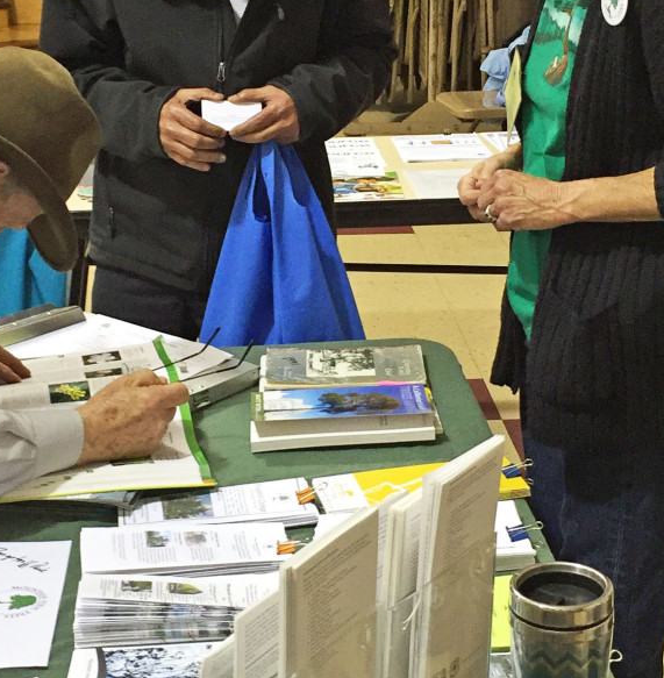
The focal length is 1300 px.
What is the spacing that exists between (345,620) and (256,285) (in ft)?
4.39

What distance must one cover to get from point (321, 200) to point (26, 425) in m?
1.00

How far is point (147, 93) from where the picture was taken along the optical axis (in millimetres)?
2218

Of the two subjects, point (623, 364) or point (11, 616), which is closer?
point (11, 616)

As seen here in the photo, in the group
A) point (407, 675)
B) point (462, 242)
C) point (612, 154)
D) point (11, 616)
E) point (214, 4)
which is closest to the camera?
point (407, 675)

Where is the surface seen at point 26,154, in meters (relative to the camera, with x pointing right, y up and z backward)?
(-0.36, 0.22, -1.51)

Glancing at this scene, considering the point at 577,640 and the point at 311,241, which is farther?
the point at 311,241

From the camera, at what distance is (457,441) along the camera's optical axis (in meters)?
1.85

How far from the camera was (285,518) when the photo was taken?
5.34 ft

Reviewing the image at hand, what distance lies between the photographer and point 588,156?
170 centimetres

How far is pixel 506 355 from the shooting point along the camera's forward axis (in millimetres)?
1998

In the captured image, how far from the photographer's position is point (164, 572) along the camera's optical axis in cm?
150

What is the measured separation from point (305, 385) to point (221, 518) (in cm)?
35

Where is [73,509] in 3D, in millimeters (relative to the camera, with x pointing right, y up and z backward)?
(-325, -215, -1644)

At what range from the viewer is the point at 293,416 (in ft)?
5.98

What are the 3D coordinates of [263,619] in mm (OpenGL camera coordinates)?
(-48, -195, -925)

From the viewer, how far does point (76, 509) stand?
164 cm

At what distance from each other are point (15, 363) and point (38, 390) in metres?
0.10

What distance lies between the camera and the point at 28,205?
5.20ft

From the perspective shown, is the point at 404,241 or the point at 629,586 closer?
the point at 629,586

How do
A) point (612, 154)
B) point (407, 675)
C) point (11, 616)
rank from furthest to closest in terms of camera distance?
1. point (612, 154)
2. point (11, 616)
3. point (407, 675)

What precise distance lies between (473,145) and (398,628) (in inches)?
112

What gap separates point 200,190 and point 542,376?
806 mm
